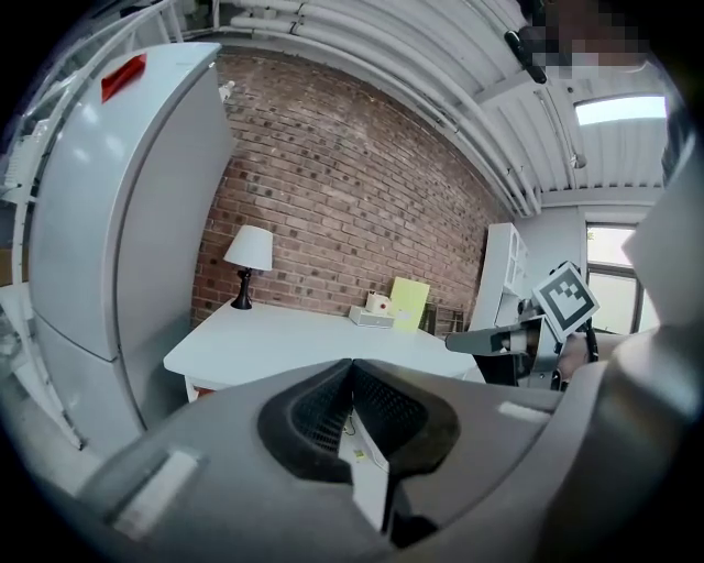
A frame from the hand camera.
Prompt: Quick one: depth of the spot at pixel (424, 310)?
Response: around 125.3 centimetres

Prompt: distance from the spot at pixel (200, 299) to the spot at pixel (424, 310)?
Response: around 148.5 centimetres

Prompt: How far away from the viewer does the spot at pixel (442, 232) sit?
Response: around 126.5 centimetres

